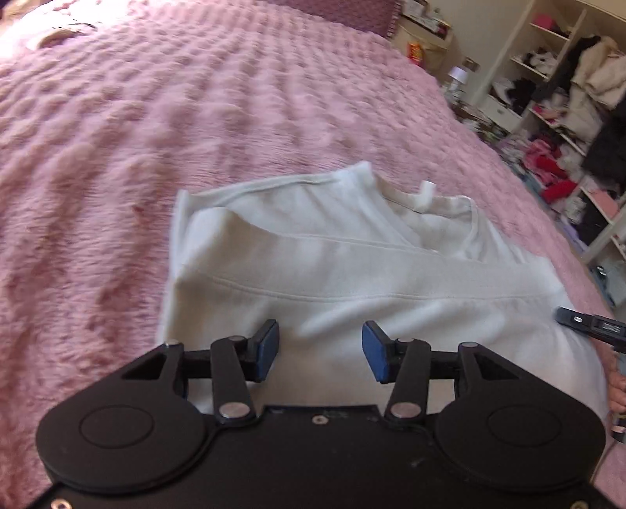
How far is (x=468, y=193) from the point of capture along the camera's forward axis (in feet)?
1.423

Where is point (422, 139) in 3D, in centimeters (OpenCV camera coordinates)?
(19.8, -22.5, 51.4)

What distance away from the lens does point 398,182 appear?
353mm

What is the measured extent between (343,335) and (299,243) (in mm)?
67

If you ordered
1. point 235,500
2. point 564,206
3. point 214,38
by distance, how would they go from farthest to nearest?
point 564,206 > point 214,38 > point 235,500

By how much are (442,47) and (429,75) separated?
761 millimetres

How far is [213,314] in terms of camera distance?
0.145 metres

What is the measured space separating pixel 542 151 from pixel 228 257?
2454 millimetres

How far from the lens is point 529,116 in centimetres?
173.7

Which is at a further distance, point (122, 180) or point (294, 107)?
point (294, 107)

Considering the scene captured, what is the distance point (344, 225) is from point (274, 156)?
116 mm

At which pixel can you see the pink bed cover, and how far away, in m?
[156, 137], 0.243 m

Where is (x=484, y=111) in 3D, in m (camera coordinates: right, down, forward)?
(1.497, -1.318, 2.119)

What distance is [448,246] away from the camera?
0.963ft

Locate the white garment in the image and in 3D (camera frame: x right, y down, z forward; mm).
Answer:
[333,255], at (8, 0, 198)

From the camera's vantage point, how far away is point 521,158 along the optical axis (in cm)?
180.5

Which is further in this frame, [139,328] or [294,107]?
[294,107]

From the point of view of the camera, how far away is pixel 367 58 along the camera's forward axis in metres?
1.121

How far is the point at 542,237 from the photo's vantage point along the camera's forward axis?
423 millimetres
